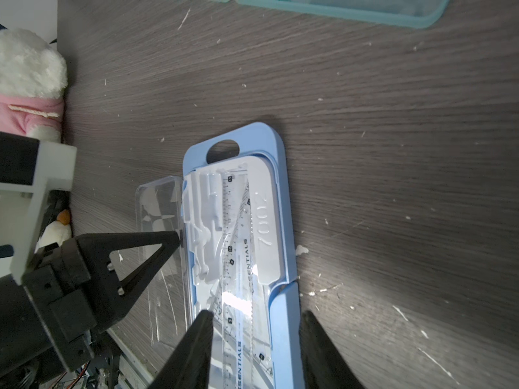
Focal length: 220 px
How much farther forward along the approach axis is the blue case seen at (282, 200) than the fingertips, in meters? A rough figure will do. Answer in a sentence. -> Depth-wise, along the approach, the blue case seen at (282, 200) lies in front of the fingers by 0.07 meters.
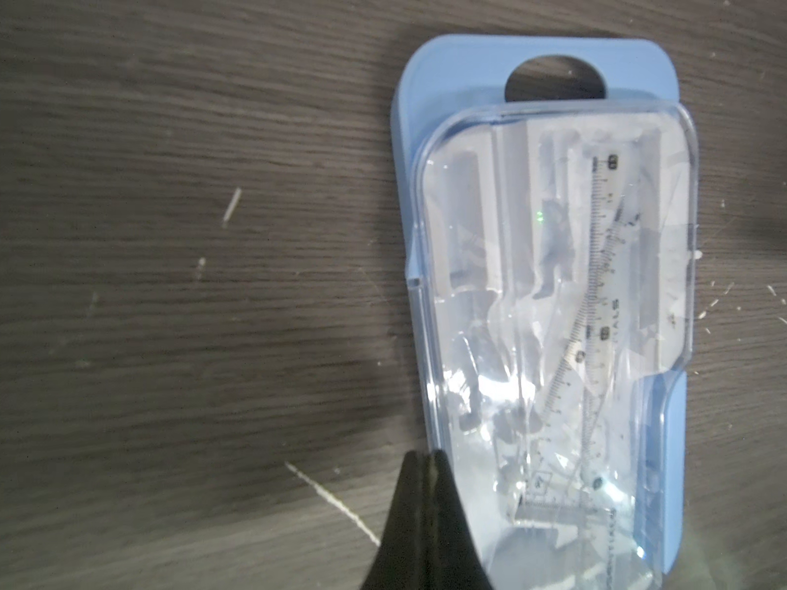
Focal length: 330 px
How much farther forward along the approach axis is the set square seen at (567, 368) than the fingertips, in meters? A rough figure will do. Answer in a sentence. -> Depth-wise, along the approach, the set square seen at (567, 368) lies in front of the fingers by 0.02 meters.
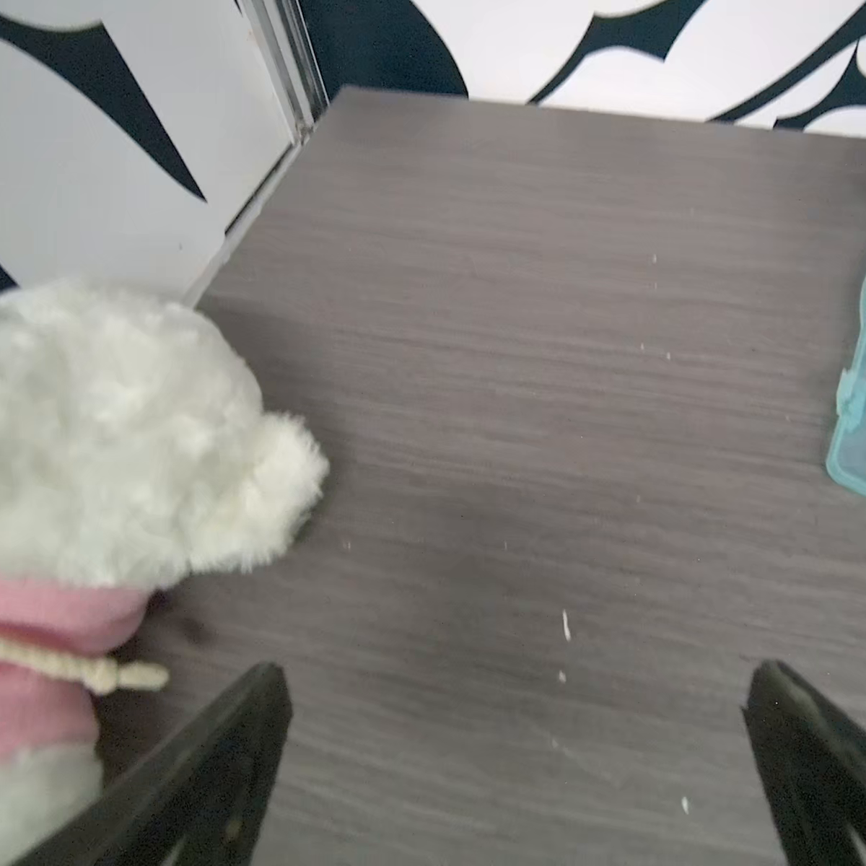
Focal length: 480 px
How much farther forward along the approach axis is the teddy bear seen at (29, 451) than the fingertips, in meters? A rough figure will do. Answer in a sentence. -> Depth-wise, along the approach, the teddy bear seen at (29, 451) lies in front of the fingers by 0.06 meters.
